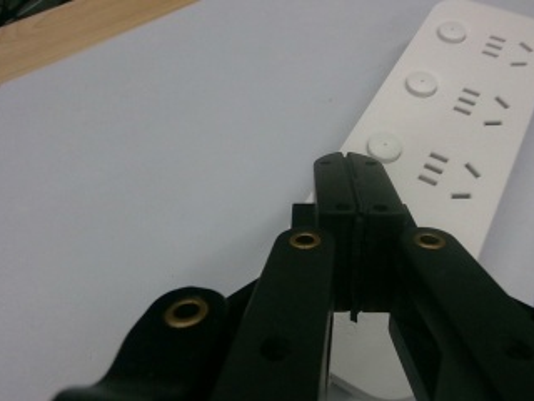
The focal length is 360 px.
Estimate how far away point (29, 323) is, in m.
0.157
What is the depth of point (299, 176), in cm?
18.7
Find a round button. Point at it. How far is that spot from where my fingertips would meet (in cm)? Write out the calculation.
Where the fingertips would meet: at (334, 184), depth ≈ 10.8 cm
Round button: at (386, 147), depth ≈ 15.5 cm
Forward = object depth − fingertip depth = 15.5 − 10.8 = 4.7 cm
Right of the fingertips ≈ 2.4 cm
Down from the fingertips ≈ -1.8 cm
Total distance = √(forward² + right² + down²) = √(4.7² + 2.4² + (-1.8)²) = 5.6 cm
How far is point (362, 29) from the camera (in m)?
0.241
